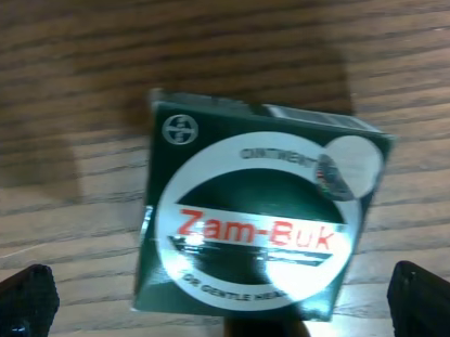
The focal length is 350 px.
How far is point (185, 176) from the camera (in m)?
0.09
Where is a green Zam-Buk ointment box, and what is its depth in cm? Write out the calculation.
Position in the image: (266, 171)
Edge pixels: (144, 200), (362, 221)
Apparent size = sqrt((362 - 144)**2 + (221 - 200)**2) = 219 px
Actual size ~ 5.8 cm
Distance from the camera = focal length * actual size / apparent size = 350 * 5.8 / 219 = 9.3 cm
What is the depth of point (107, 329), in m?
0.14
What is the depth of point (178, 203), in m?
0.09
